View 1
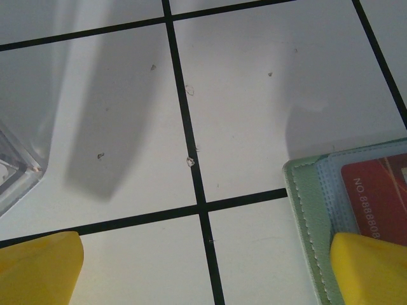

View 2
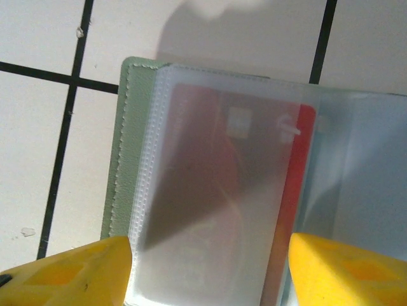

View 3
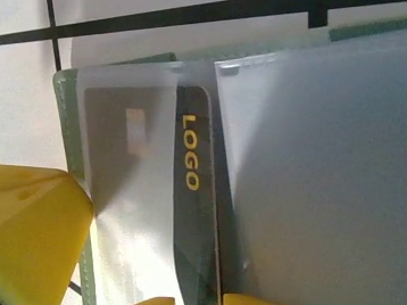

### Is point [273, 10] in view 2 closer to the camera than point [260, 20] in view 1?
yes

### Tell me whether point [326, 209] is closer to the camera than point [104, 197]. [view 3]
yes

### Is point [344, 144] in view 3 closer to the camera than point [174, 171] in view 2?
yes

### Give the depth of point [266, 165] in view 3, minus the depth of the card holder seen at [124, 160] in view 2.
-0.024 m

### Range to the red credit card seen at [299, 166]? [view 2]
approx. 0.093 m

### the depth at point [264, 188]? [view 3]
approx. 0.082 m

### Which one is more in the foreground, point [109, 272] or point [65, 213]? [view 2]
point [109, 272]

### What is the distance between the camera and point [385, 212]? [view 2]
approx. 0.094 m

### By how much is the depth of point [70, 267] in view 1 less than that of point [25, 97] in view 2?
0.023 m

